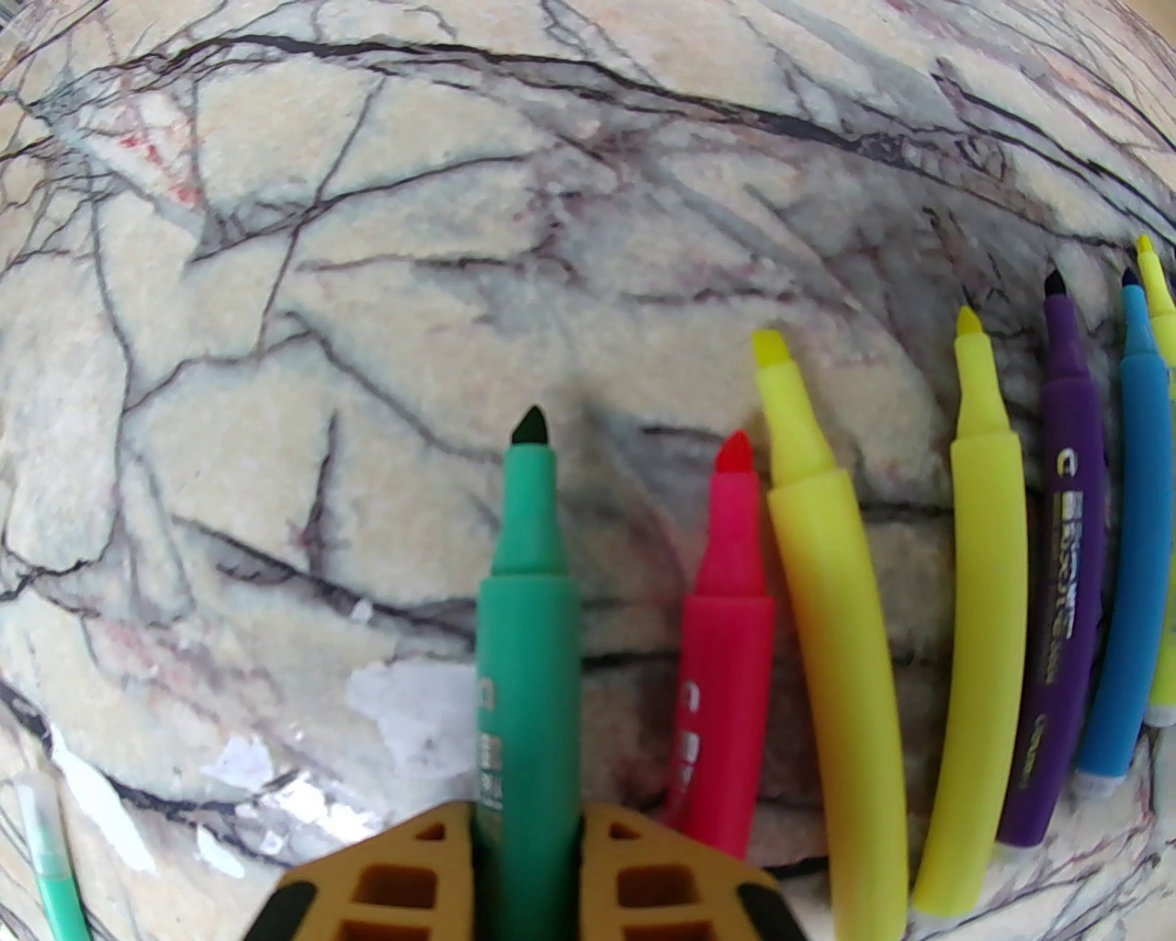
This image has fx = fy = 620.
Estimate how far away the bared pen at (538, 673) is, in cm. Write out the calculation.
True size ~ 1.4 cm
Opposite edges: (477, 672), (579, 674)
Size in pixels = sqrt((579 - 477)**2 + (674 - 672)**2) = 102 px
Depth = focal length * true size / size in pixels = 620 * 1.4 / 102 = 8.5 cm
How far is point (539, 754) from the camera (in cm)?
7.4
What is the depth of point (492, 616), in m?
0.081
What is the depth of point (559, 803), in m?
0.073
